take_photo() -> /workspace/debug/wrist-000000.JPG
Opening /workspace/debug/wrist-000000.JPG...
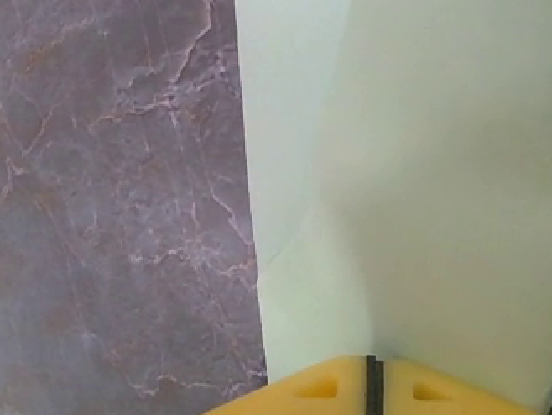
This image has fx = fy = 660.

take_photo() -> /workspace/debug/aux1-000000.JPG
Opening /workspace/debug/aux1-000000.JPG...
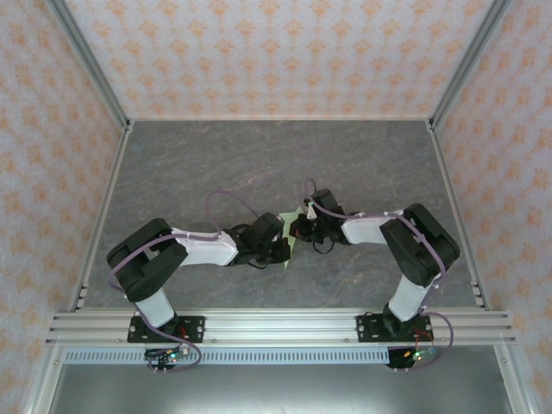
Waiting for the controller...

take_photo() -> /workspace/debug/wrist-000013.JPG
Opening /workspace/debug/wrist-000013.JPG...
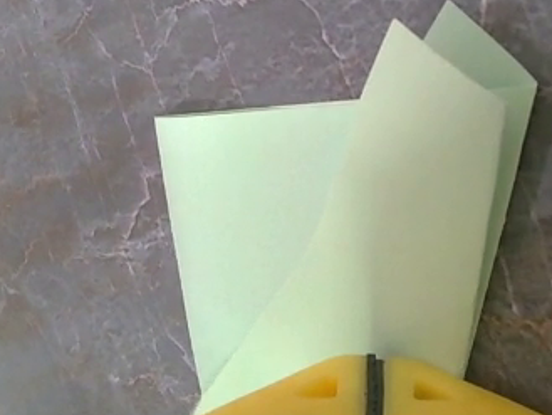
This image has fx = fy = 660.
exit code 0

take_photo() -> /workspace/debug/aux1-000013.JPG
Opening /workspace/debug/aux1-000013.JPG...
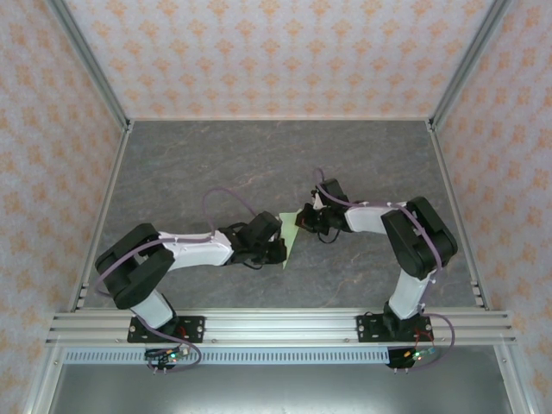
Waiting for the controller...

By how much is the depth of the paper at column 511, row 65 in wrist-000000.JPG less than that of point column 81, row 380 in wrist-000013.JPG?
12.2 cm.
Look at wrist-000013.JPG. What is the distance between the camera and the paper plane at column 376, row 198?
8.6 cm.
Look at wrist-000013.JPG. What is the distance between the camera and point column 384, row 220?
8.6 cm.
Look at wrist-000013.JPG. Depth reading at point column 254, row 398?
8.1 cm.
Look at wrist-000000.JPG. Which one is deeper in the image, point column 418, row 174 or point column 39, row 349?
Point column 39, row 349.
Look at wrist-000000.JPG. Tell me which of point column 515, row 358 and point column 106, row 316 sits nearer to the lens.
Point column 515, row 358.
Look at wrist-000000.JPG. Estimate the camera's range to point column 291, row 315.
10.7 cm.
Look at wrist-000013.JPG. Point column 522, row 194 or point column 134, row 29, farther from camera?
Point column 134, row 29.
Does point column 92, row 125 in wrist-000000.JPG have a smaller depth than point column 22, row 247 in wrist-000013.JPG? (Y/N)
Y.
